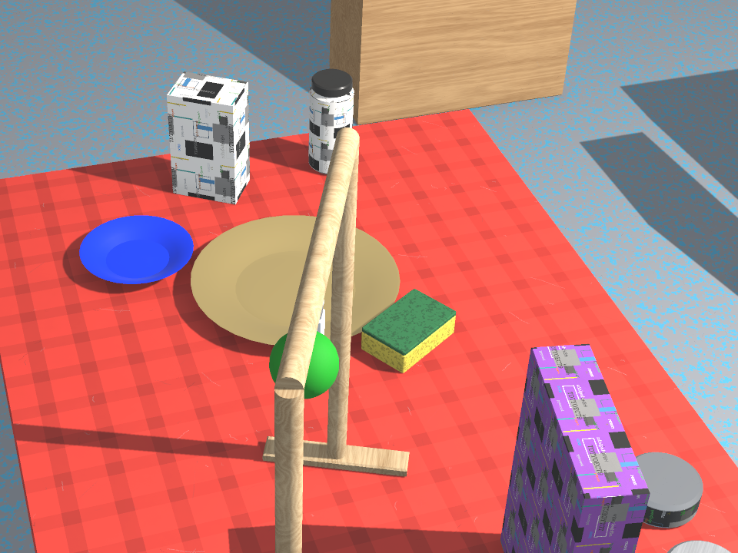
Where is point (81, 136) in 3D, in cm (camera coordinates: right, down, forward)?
(-72.8, -35.6, 330.9)

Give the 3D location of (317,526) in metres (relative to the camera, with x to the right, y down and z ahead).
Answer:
(-0.055, 0.264, 1.377)

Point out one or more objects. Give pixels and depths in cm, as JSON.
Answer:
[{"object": "jar", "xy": [328, 114], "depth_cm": 181.9}, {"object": "box", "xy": [571, 462], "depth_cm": 109.2}]

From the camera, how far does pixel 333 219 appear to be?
107.3 centimetres

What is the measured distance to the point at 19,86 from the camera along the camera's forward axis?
3.485 meters

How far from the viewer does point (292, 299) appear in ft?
5.445

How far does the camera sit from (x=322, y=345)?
989 millimetres

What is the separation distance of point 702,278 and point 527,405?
1.838 m

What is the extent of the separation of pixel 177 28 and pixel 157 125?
0.521m

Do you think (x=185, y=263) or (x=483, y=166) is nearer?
(x=185, y=263)

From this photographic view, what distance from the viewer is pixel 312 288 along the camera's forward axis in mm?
1000

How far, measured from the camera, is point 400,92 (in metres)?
3.379

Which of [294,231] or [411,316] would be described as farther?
[294,231]

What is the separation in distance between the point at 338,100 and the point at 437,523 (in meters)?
0.669

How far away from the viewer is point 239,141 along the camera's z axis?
178.2cm

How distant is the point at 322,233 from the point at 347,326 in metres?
0.279

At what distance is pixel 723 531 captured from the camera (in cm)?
139.5
